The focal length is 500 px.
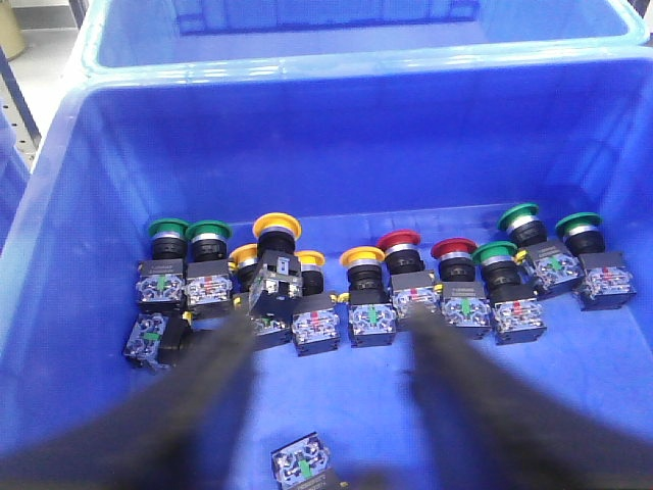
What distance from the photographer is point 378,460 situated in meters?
0.346

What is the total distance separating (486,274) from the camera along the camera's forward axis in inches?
16.09

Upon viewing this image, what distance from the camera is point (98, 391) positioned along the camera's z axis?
0.316m

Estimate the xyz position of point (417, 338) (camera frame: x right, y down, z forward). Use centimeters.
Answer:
(1.9, 2.4, 10.6)

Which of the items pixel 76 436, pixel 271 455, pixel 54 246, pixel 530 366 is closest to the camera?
pixel 76 436

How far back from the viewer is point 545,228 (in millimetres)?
434

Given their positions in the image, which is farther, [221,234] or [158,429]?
[221,234]

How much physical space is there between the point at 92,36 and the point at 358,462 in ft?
1.196

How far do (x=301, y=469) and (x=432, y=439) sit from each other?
24.8cm

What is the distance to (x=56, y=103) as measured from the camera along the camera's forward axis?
0.323m

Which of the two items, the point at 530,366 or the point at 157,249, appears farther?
the point at 157,249

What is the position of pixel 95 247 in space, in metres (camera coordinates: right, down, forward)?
(-0.151, 0.016, 0.329)

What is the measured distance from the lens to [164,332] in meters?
0.367

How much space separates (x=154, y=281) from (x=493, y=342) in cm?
27.0

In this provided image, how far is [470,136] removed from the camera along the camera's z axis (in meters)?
0.404

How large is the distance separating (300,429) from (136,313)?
153 millimetres

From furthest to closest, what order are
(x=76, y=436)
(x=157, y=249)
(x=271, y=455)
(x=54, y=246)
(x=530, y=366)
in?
(x=157, y=249)
(x=530, y=366)
(x=271, y=455)
(x=54, y=246)
(x=76, y=436)

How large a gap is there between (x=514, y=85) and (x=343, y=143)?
0.133m

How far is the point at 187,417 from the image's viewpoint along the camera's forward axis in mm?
70

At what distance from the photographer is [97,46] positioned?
372 mm

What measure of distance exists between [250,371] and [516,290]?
1.107 ft

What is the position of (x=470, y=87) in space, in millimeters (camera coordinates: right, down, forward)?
(104, -98, 364)

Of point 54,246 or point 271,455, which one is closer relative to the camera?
point 54,246
